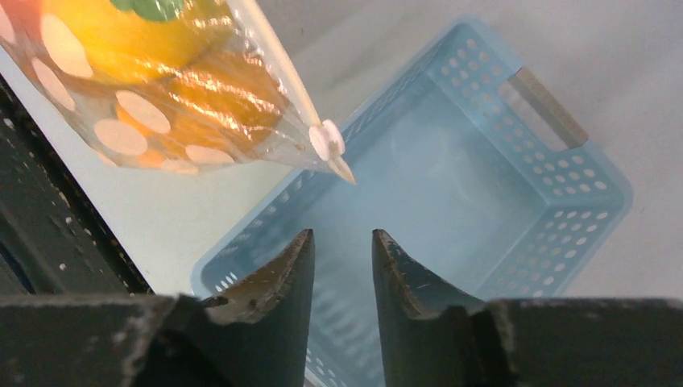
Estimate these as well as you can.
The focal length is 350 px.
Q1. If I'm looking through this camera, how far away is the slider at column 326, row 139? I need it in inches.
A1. 5.8

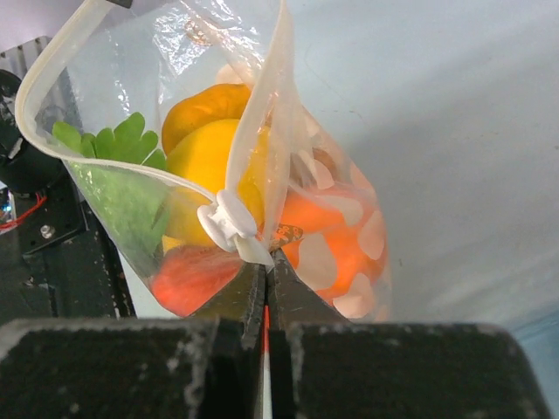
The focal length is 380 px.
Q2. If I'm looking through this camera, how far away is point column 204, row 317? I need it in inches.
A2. 3.1

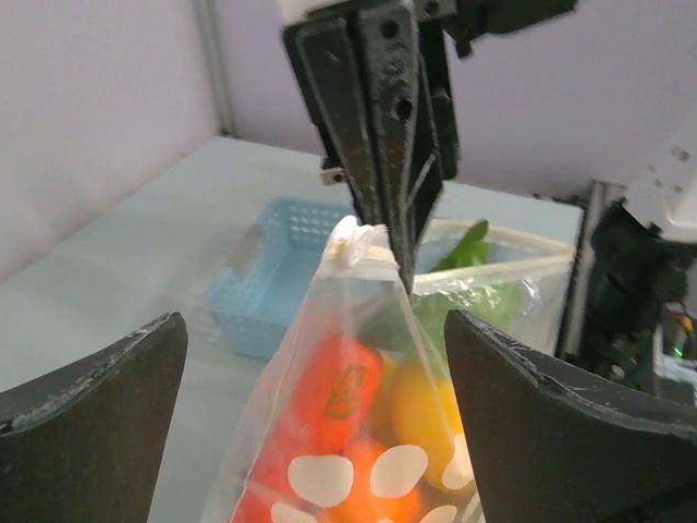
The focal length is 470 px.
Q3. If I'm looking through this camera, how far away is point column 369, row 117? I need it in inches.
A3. 8.2

